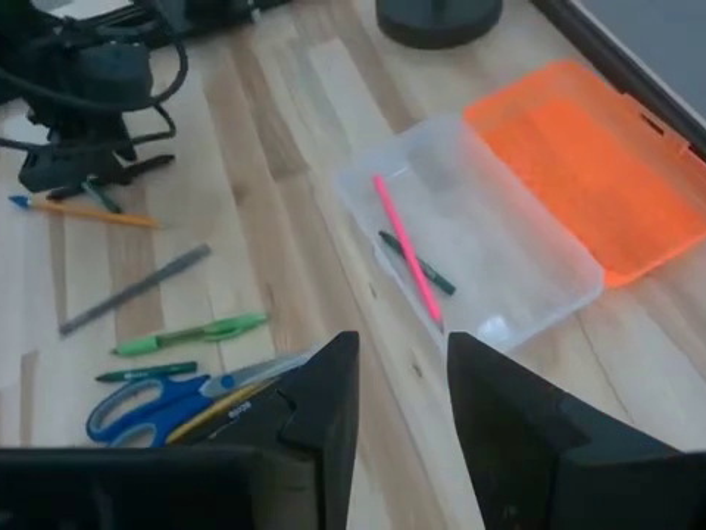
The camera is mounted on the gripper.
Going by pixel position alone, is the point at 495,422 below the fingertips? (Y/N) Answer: Y.
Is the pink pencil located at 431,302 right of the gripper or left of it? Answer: right
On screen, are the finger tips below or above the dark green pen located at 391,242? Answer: Below.
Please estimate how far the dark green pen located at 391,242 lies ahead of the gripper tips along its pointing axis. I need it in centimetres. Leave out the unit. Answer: 30.9
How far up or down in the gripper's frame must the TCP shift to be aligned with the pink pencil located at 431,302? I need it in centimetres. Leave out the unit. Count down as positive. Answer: 10.7
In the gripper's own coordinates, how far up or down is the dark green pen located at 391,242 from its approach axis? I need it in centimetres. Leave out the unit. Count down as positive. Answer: 7.1
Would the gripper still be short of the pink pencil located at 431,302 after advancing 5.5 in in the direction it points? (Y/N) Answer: Y.
